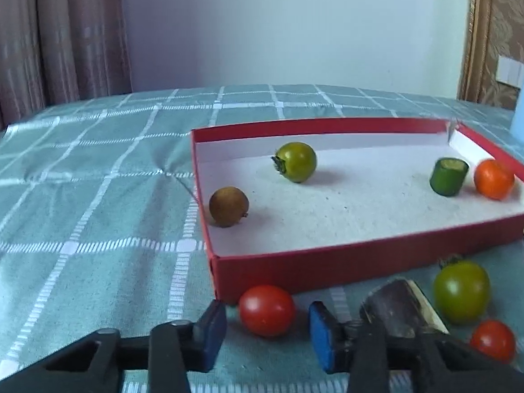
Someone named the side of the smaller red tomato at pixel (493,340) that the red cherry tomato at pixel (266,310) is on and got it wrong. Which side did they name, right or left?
Right
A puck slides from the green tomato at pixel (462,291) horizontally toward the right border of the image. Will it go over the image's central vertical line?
No
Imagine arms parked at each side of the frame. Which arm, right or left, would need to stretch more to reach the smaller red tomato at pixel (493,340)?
Left
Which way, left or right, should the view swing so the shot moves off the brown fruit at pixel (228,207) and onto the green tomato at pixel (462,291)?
Right
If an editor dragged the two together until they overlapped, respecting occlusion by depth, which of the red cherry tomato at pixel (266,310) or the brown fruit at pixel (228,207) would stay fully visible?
The red cherry tomato
